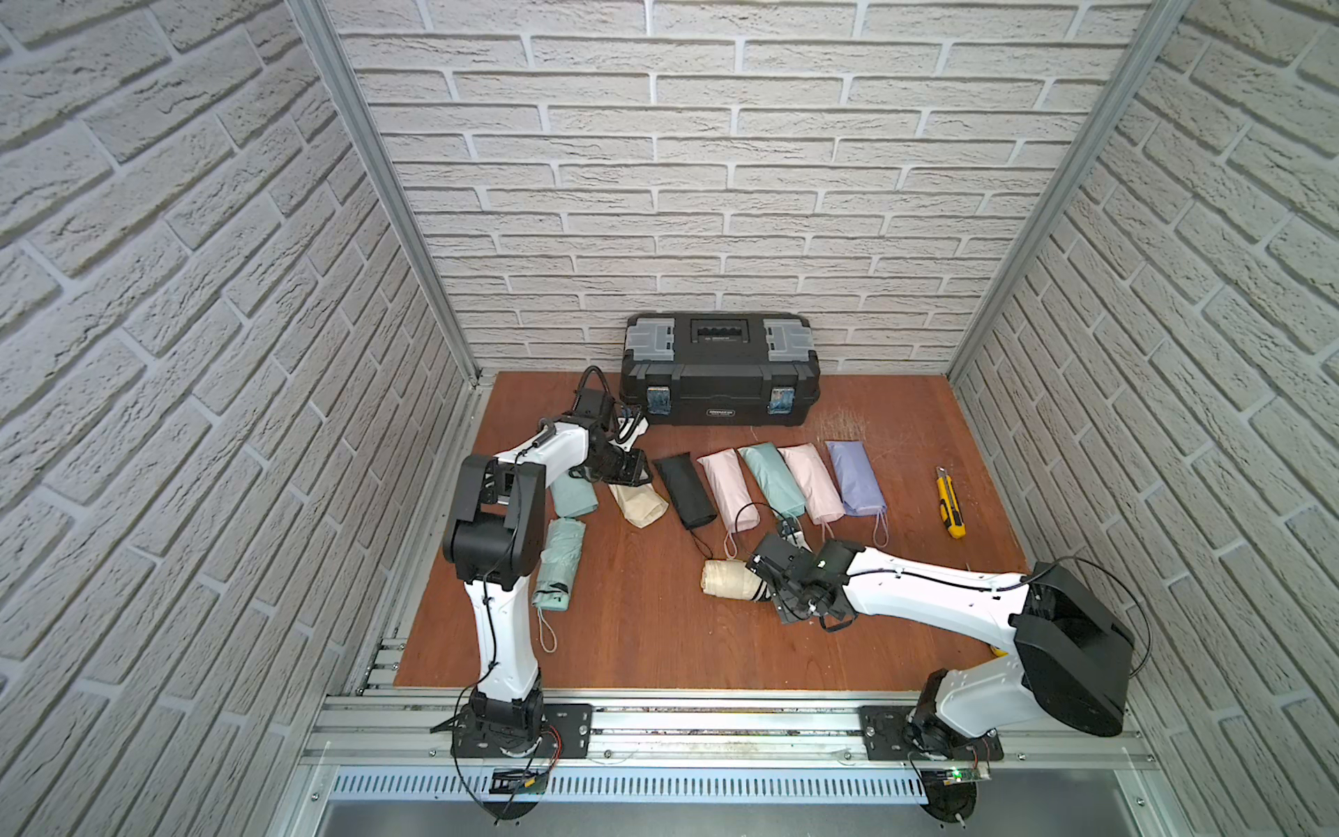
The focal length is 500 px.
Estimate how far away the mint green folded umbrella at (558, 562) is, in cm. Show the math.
Real span ≈ 16.4 cm
Opposite edges: (546, 608), (569, 516)
Span in the image = √((569 - 546)² + (608 - 516)²) = 95 px
Depth = focal length · real span / span in the image = 500 · 16.4 / 95 = 86.3 cm
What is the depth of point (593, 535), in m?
0.964
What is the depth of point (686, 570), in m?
0.917
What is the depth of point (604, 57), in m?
0.763
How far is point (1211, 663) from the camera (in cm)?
65.1
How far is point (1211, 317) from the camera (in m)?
0.647
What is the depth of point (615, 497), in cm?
99.8
